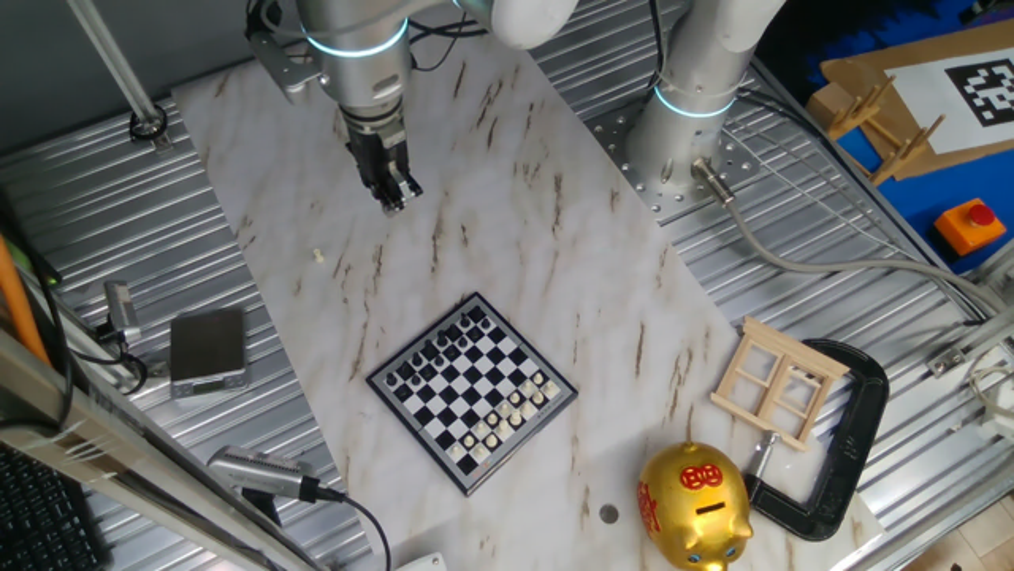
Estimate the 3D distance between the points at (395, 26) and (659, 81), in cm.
52.1
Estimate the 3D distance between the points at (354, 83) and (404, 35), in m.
0.070
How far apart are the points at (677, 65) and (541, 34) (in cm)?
43.0
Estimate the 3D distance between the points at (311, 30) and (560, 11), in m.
0.229
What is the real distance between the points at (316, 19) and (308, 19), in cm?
1.5
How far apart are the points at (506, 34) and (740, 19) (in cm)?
41.0
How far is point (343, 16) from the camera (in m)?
0.642
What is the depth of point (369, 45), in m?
0.676
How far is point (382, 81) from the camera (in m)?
0.722
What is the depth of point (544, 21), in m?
0.644
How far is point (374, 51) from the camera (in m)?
0.689
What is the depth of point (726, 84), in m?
1.028
